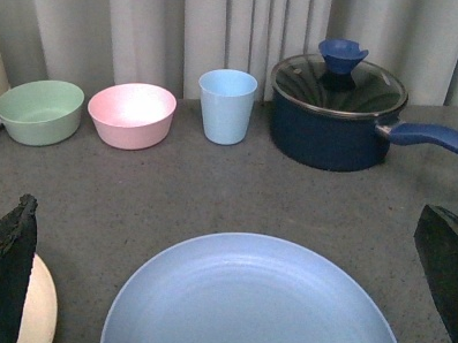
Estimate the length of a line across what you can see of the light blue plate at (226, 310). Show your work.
Physical size ≈ 21.1 cm
Edge pixels: (111, 309), (377, 309)
Size in the image = 377 - 111 = 266 px
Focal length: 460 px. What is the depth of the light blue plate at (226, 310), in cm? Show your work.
Depth = focal length * physical size / size in the image = 460 * 21.1 / 266 = 36.5 cm
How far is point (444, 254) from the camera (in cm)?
9.0
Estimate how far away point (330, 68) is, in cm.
56.9
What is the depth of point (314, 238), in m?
0.47
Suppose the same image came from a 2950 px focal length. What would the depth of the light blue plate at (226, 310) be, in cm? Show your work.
Depth = focal length * physical size / size in the image = 2950 * 21.1 / 266 = 234.0 cm
